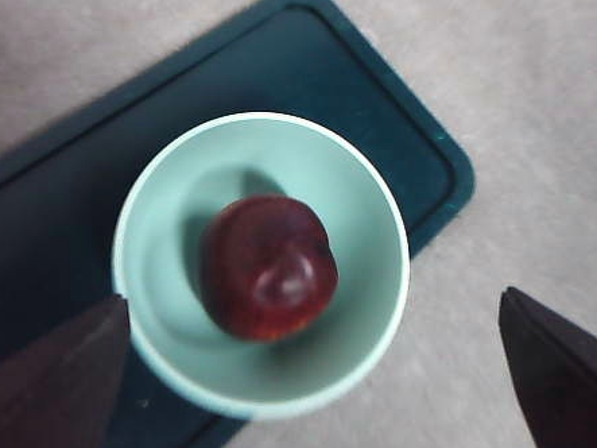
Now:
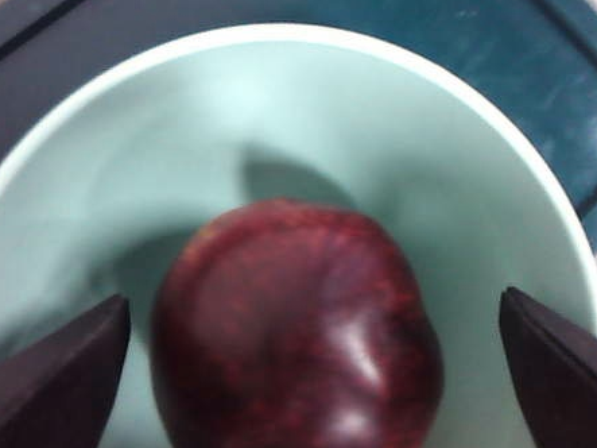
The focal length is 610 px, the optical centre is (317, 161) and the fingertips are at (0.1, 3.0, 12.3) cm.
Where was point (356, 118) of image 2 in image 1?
[299, 159]
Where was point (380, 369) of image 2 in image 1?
[310, 263]
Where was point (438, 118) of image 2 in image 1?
[340, 161]
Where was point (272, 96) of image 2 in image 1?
[261, 147]
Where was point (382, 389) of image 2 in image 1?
[309, 271]
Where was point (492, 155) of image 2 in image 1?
[364, 180]
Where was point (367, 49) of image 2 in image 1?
[307, 125]
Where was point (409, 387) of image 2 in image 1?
[322, 274]
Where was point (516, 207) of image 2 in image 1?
[374, 207]
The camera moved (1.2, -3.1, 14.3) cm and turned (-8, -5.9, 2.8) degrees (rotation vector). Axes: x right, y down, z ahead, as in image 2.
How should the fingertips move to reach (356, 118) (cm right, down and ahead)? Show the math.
Same point in image 1: (299, 159)
Lens distortion: small
With the camera's turn undone = (299, 159) rotated by (8, 5.9, -2.8) degrees = (360, 72)
Parallax in y = 72 - 118 = -46 px
Pixels from centre = 72 - 161 = -89 px
Depth = (focal length × move down - pixels from centre × move ahead) / parallax = (610 × (-3.1) - (-89) × 14.3) / (-46) = (-1891 - (-1272.7)) / (-46) = -618.3 / (-46) = 13.4 cm
Right of the camera = (x - centre x) × depth / focal length = (356 - 317) × 13.4 / 610 = 0.9 cm
Down from the camera = (y - centre y) × depth / focal length = (118 - 161) × 13.4 / 610 = -0.9 cm
Offset = (right, down, depth) - fingertips = (0.9, -0.9, 13.4) - (0.1, 3.0, 12.3) = (0.8, -3.9, 1.1) cm
Between the fingers? no
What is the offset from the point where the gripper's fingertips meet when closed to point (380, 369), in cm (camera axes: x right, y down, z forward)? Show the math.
Same point in image 1: (310, 263)
Lens distortion: small
With the camera's turn undone = (310, 263) rotated by (8, 5.9, -2.8) degrees = (376, 176)
Parallax in y = 176 - 369 = -193 px
Pixels from centre = 176 - 161 = 15 px
Depth = (focal length × move down - pixels from centre × move ahead) / parallax = (610 × (-3.1) - 15 × 14.3) / (-193) = (-1891 - 214.5) / (-193) = -2105.5 / (-193) = 10.9 cm
Right of the camera = (x - centre x) × depth / focal length = (380 - 317) × 10.9 / 610 = 1.1 cm
Down from the camera = (y - centre y) × depth / focal length = (369 - 161) × 10.9 / 610 = 3.7 cm
Offset = (right, down, depth) - fingertips = (1.1, 3.7, 10.9) - (0.1, 3.0, 12.3) = (1.0, 0.7, -1.4) cm
Between the fingers? yes
